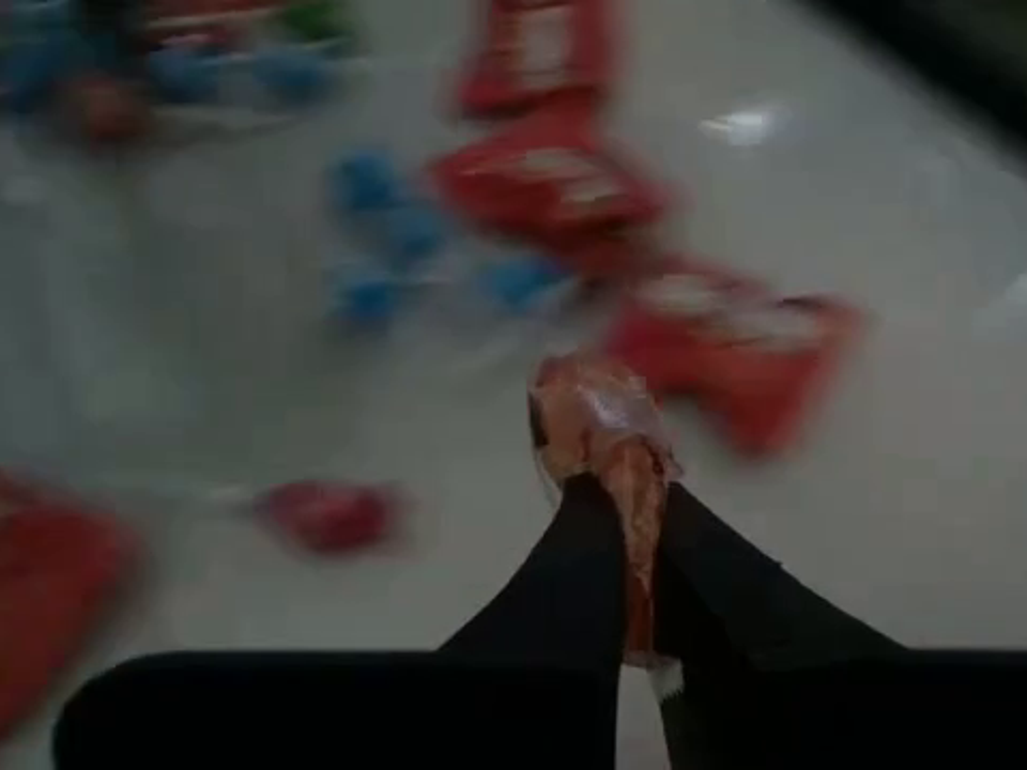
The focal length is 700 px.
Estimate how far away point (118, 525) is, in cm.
20.5
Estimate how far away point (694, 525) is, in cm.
8.7
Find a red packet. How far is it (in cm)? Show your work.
Position in the image: (734, 345)
Edges: (637, 285), (818, 391)
Span in pixels = √((818 - 637)² + (391 - 285)²) = 210 px
Actual span ≈ 6.9 cm
Depth = focal length · actual span / span in pixels = 700 · 6.9 / 210 = 23.0 cm
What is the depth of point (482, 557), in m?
0.20
